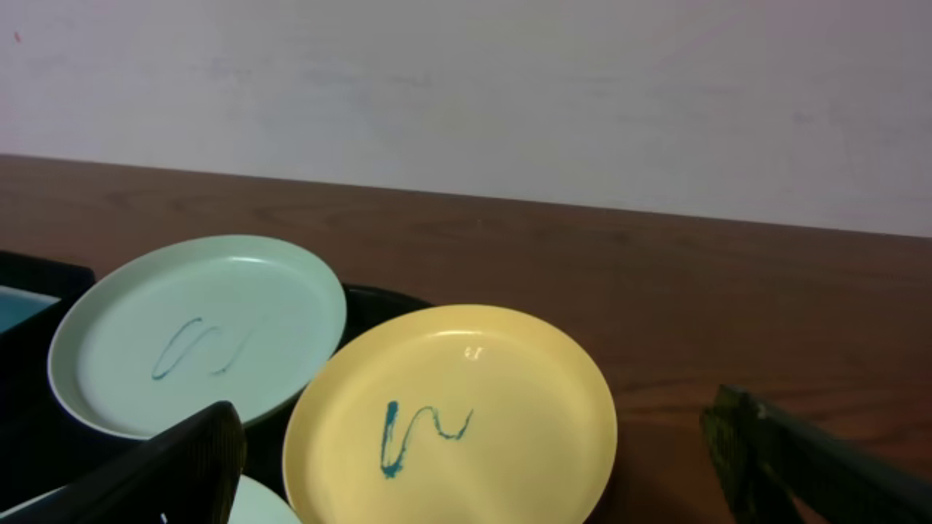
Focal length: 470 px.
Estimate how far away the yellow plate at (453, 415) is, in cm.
26.6
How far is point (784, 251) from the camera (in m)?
0.52
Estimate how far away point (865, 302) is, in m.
0.44
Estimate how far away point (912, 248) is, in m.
0.54
